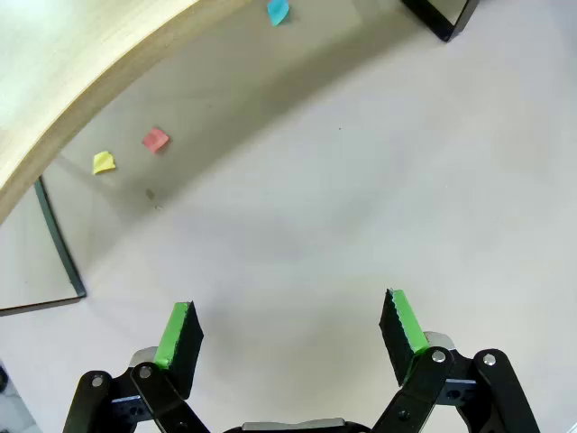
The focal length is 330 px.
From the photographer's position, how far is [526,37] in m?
0.222

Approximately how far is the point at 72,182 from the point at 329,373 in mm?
284

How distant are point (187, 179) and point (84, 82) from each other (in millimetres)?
162

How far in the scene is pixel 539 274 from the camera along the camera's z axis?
0.212m

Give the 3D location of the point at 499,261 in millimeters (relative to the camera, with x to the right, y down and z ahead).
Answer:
(164, 31, 217)

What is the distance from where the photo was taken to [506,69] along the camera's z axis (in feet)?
0.734

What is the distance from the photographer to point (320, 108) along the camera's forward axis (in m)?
0.240

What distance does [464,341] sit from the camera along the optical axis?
21.7cm

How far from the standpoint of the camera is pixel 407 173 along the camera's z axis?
0.754ft

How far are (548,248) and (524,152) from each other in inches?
3.30

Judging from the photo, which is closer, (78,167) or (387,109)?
(387,109)

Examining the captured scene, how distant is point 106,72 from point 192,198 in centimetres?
16.3

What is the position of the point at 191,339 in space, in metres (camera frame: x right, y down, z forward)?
(-0.040, 0.049, 0.125)

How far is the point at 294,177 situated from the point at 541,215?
209 millimetres

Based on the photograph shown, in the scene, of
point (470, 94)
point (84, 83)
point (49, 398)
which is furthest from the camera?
point (49, 398)

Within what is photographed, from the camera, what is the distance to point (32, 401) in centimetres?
25.9

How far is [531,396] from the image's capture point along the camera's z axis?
0.668 feet

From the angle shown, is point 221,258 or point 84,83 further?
point 221,258

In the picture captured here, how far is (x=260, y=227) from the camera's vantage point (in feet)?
0.787

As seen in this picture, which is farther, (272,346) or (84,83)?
(272,346)

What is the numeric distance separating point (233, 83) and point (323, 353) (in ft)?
0.734

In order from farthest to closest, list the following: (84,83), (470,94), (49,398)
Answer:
(49,398)
(470,94)
(84,83)

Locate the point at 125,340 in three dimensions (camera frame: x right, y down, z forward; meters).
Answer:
(-0.141, 0.104, 0.247)
